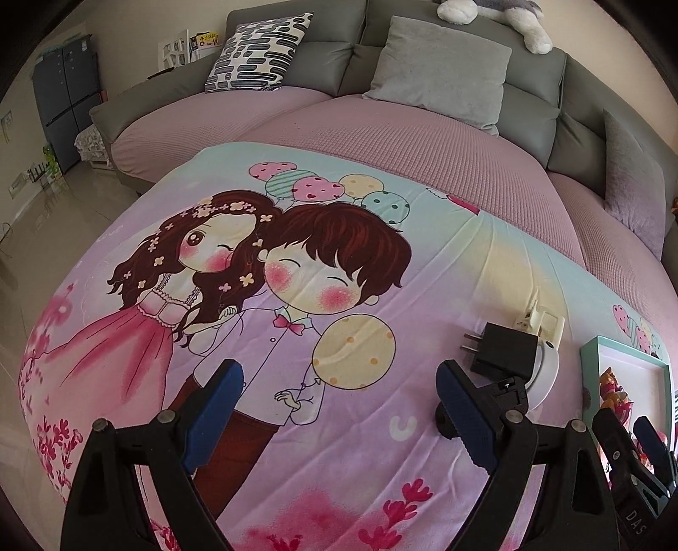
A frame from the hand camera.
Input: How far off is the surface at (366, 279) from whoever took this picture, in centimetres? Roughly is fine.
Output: 23
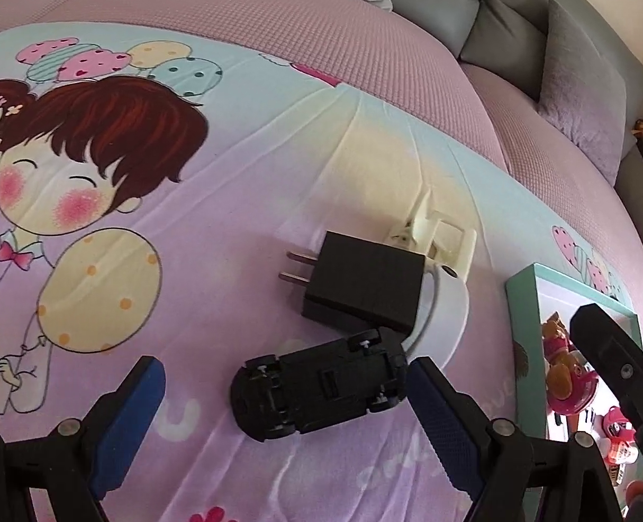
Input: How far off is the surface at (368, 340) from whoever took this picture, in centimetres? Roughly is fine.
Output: 13
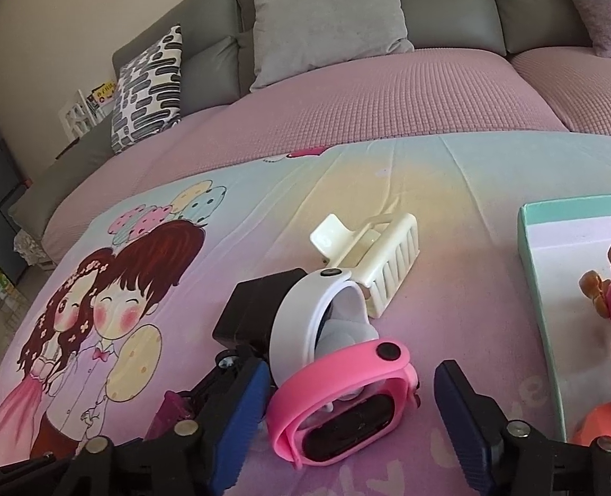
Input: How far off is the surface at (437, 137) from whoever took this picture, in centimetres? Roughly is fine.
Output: 27
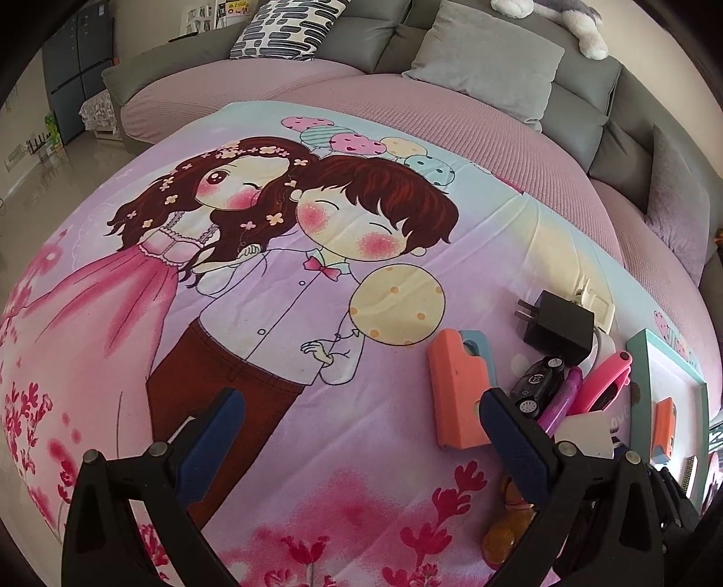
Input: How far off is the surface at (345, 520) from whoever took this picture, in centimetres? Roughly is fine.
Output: 11
